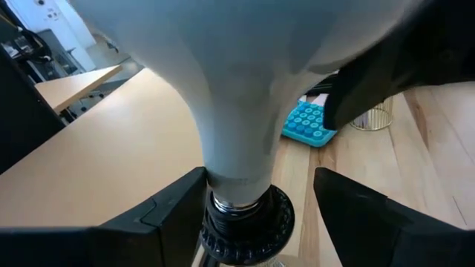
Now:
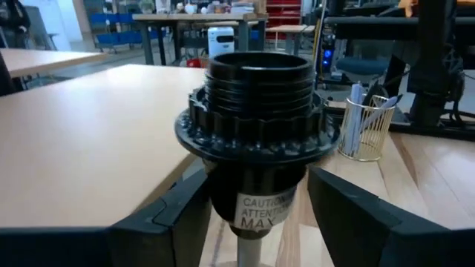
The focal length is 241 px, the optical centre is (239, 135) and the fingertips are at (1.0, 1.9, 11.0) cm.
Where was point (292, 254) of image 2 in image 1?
[311, 236]
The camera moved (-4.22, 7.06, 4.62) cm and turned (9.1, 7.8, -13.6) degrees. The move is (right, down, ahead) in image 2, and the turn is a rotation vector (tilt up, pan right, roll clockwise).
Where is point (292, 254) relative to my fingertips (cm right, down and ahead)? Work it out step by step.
Match in image 1: (311, 236)
Lens distortion: small
With the camera's turn undone = (311, 236) rotated by (-9.1, -7.8, 13.6) degrees = (250, 293)
Parallax in x = 250 - 292 = -42 px
Pixels from centre = 250 - 239 = 11 px
Depth = (focal length * move right - pixels from centre * move ahead) / parallax = (241 * (-4.22) - 11 * 4.62) / (-42) = (-1017.02 - 50.82) / (-42) = -1067.84 / (-42) = 25.4 cm
Right of the camera = (x - centre x) * depth / focal length = (292 - 239) * 25.4 / 241 = 5.6 cm
Down from the camera = (y - centre y) * depth / focal length = (254 - 135) * 25.4 / 241 = 12.5 cm
From the fingertips = (right, down, depth) - fingertips = (5.6, 12.5, 25.4) - (1.0, 1.9, 11.0) = (4.6, 10.6, 14.4) cm
Would the fingertips close on that exact spot? no
